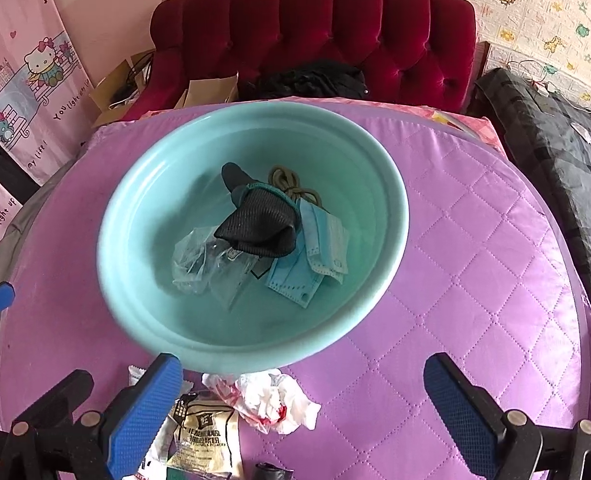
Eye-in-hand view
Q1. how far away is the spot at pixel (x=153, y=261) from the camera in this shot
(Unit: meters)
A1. The camera is separated from the spot at pixel (x=153, y=261) by 0.279 m.

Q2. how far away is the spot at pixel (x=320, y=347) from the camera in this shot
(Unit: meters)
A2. The camera is separated from the spot at pixel (x=320, y=347) by 0.167 m.

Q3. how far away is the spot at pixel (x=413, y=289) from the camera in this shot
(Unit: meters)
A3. The camera is separated from the spot at pixel (x=413, y=289) by 0.270 m.

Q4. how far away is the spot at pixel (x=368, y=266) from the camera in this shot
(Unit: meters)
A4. The camera is separated from the spot at pixel (x=368, y=266) by 0.210 m.

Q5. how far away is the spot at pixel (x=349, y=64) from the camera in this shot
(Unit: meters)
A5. The camera is separated from the spot at pixel (x=349, y=64) by 0.865 m.

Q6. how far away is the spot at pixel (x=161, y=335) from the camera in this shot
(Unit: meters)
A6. The camera is separated from the spot at pixel (x=161, y=335) by 0.182 m.

